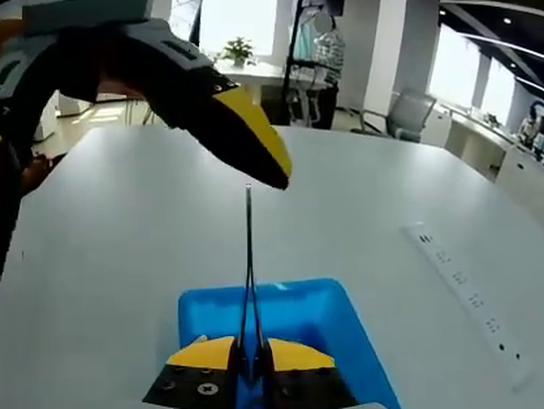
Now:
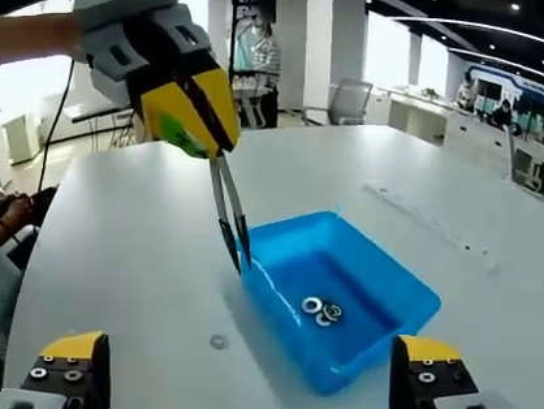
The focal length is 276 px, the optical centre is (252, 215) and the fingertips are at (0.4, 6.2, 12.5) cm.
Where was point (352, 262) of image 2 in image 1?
[337, 349]
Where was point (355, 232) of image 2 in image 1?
[353, 313]
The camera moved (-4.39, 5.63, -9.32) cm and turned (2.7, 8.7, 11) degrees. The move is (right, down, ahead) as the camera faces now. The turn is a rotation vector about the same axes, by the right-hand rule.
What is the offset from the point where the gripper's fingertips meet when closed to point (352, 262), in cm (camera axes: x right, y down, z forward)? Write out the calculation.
Match in image 1: (337, 349)
Lens distortion: too large to triangulate
Estimated depth ≈ 27.8 cm
Right of the camera ≈ 10.6 cm
Down from the camera ≈ 5.0 cm
Offset = (right, down, depth) − fingertips = (10.6, 5.0, 27.8) − (0.4, 6.2, 12.5) = (10.2, -1.2, 15.3) cm
Between the fingers? no
